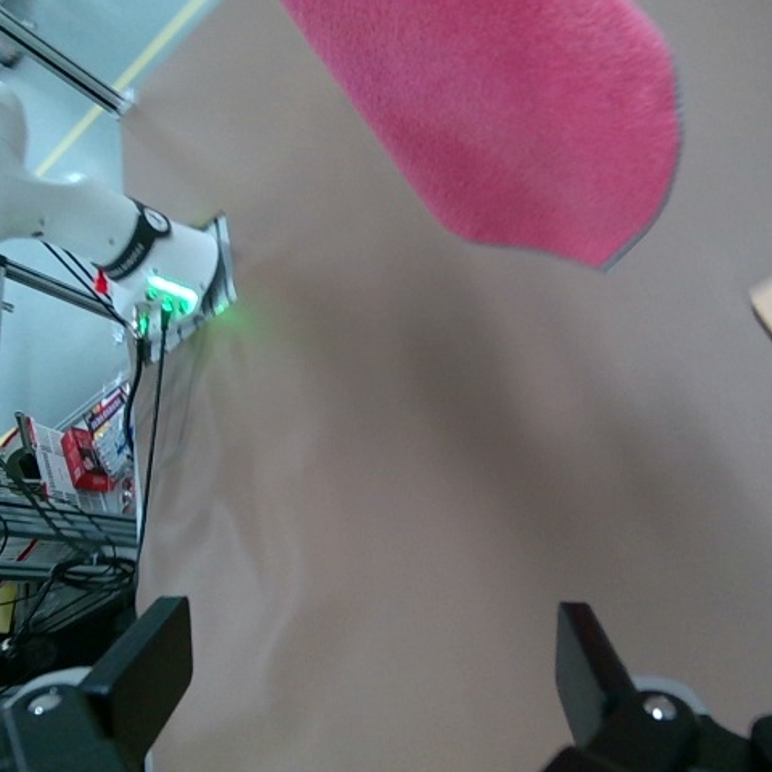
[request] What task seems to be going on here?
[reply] A robot seems to be handling a cloth on a covered table, perhaps to fold it or move it.
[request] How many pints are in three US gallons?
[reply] 24 pints
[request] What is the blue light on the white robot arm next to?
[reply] The light glowing on the white robot arm is green, not blue, and it is next to some black cables.
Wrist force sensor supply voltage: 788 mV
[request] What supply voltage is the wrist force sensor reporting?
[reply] 788 mV
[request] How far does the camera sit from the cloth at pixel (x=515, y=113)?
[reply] 5.6 in
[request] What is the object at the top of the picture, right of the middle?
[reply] A pink fuzzy cloth
